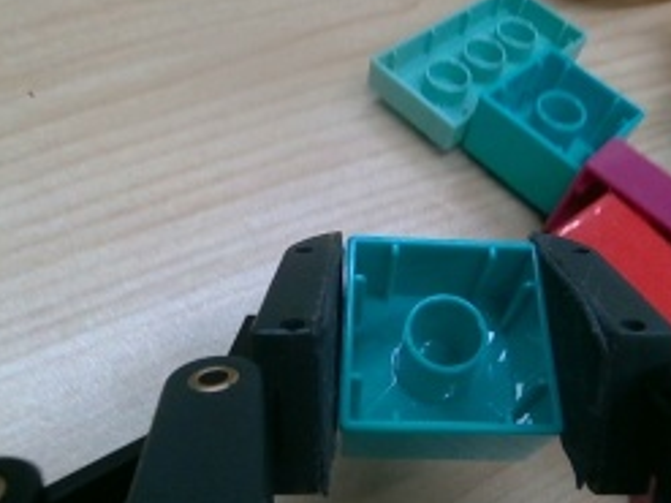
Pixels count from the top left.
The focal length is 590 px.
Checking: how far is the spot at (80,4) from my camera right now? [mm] Maybe 183mm.
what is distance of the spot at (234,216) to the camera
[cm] It's 14.7cm away.
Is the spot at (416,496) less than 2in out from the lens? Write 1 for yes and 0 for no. 0
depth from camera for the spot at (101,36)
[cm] The spot at (101,36) sits about 17.7cm away.
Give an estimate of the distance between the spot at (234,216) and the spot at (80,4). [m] Just about 0.092m.
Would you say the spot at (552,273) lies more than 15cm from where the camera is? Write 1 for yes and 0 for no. 0
